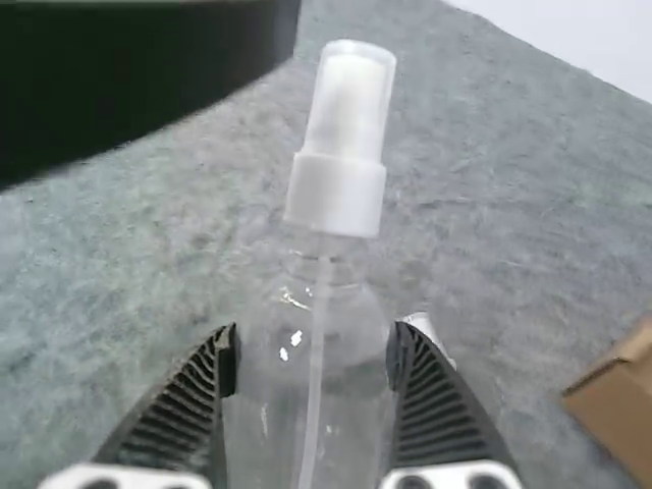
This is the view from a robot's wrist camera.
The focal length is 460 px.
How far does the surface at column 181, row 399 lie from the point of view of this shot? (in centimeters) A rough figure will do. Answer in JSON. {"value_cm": 9}
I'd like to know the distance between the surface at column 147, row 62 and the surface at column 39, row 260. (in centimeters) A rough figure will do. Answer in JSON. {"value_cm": 20}
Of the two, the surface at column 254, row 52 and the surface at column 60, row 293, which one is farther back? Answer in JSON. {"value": "surface at column 60, row 293"}
